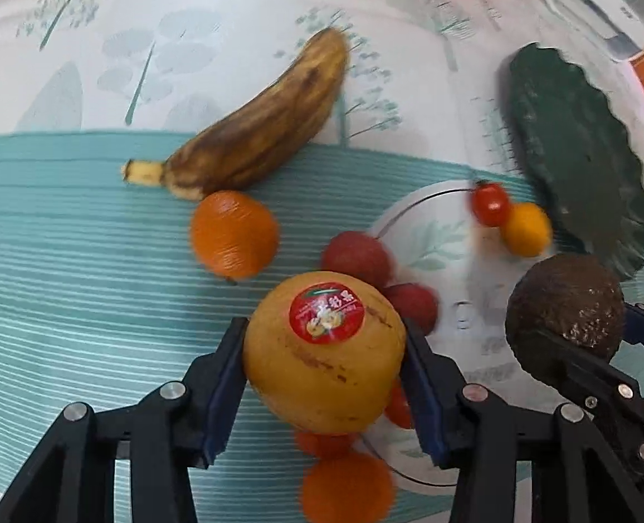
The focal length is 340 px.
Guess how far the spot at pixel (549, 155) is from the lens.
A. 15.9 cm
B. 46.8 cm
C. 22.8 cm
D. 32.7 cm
C.
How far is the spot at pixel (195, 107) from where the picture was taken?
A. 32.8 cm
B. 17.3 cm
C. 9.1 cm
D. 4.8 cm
B.
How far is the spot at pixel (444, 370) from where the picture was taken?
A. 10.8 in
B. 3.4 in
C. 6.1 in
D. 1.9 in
B.
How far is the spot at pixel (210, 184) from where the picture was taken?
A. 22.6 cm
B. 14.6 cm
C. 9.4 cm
B.
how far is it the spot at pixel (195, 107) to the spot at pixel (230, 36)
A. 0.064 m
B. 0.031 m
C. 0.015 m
A.
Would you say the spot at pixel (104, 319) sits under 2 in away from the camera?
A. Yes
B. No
B.
